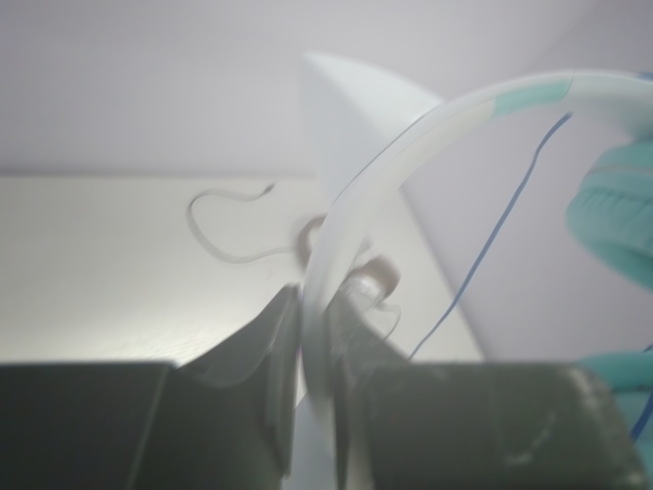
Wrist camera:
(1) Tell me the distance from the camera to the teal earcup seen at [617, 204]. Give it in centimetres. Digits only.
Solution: 12.5
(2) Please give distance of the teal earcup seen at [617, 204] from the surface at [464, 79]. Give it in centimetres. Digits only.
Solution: 68.7
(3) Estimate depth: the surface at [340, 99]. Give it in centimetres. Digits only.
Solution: 11.9
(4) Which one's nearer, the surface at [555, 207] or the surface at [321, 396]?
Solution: surface at [321, 396]
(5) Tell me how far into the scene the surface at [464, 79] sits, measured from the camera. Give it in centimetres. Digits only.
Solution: 72.3
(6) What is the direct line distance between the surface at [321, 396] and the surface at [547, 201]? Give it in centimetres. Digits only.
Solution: 79.1
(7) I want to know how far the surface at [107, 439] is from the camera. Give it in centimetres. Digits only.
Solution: 3.0
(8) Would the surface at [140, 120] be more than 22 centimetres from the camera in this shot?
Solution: Yes
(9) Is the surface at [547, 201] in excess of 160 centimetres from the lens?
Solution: No
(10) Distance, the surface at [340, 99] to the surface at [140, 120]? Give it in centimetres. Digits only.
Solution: 48.3
